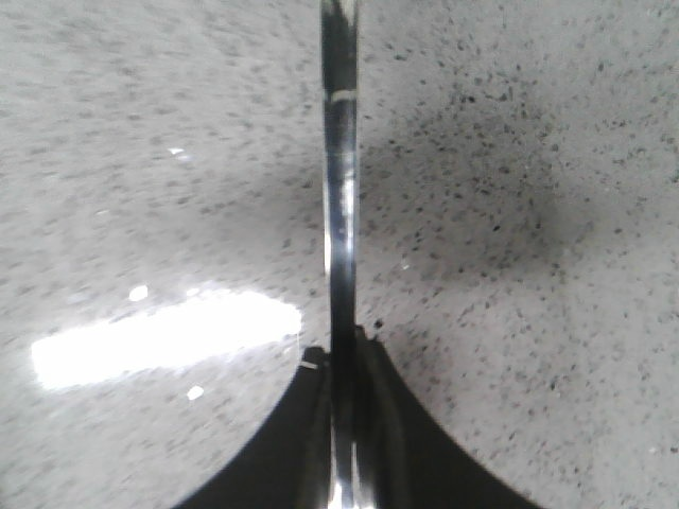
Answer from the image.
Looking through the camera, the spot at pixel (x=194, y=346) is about 19.3 cm away.
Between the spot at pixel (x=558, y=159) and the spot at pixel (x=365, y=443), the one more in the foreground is the spot at pixel (x=365, y=443).
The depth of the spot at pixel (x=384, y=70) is 18.0 cm.
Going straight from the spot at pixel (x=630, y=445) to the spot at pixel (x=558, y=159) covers 11.5 cm.
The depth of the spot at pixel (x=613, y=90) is 18.4 cm.
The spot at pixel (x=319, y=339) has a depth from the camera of 19.5 cm.
